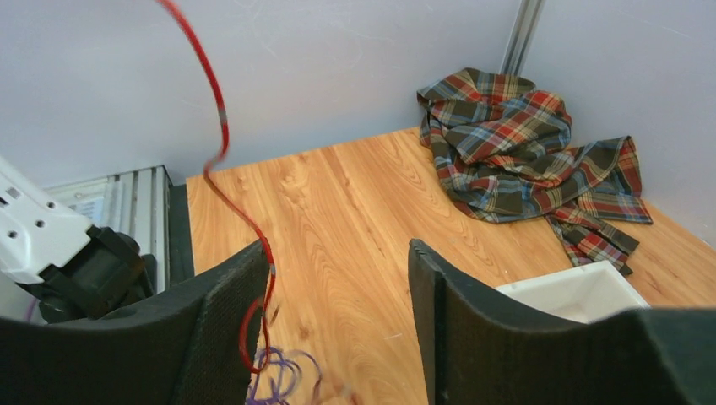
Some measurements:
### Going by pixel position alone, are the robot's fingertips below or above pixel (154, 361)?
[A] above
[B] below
[A] above

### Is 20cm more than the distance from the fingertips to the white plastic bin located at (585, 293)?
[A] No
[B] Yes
[A] No

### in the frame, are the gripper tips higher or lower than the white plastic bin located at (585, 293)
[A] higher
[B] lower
[A] higher

